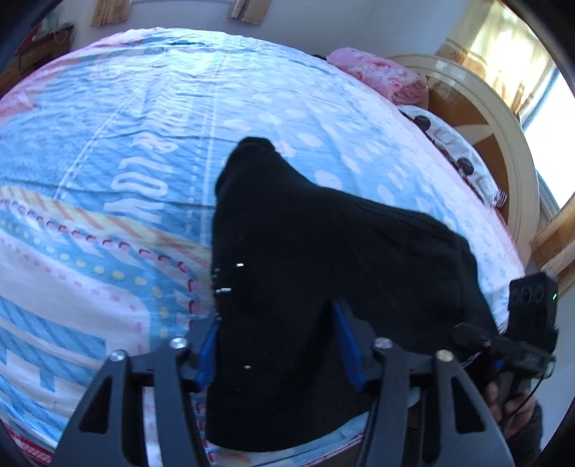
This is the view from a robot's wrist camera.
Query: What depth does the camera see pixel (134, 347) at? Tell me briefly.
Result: Close to 3.4 inches.
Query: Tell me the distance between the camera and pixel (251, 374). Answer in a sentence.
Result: Pixel (251, 374) sits about 3.6 inches away.
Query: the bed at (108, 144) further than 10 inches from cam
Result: No.
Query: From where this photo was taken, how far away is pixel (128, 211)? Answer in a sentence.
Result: Its depth is about 4.9 inches.
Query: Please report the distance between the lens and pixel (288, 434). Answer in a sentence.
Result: That's 3.2 inches.
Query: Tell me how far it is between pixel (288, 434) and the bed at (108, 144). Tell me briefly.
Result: About 10.3 inches.
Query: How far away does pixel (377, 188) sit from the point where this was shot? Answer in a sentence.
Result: Pixel (377, 188) sits about 9.9 inches away.
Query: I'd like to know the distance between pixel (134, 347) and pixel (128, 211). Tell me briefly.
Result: Around 3.5 inches.
